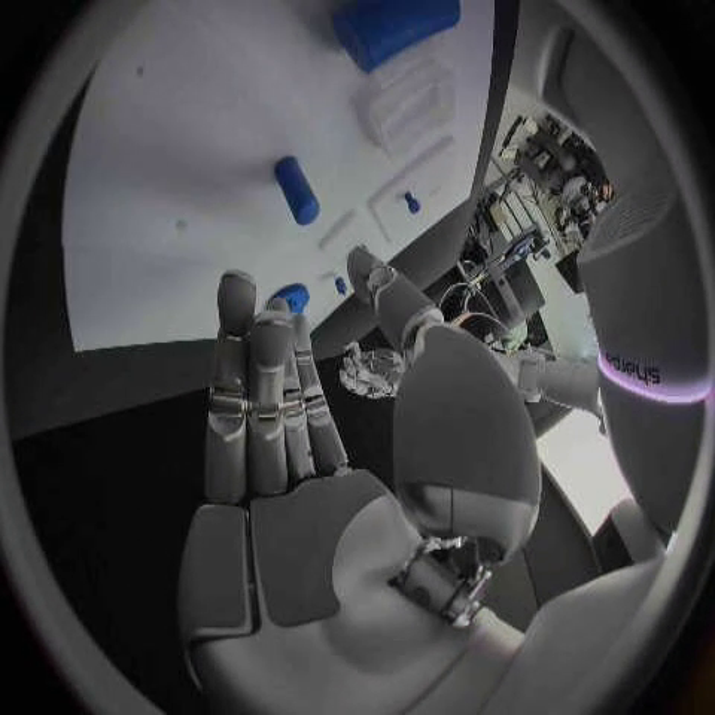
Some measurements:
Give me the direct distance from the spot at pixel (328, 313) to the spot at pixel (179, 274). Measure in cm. around 28.9 centimetres
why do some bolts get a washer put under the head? a washer spreads the clamping load over a wider area and helps protect the surface underneath.
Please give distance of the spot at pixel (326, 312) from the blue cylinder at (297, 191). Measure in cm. around 29.2 centimetres
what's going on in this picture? a grey robot hand with jointed fingers is held near a white table that has several objects and some clear plastic-looking pieces on it, with a cluttered work area off to the right.
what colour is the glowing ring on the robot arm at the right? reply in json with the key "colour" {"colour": "purple"}
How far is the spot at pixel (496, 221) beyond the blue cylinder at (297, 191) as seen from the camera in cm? around 91.9 centimetres
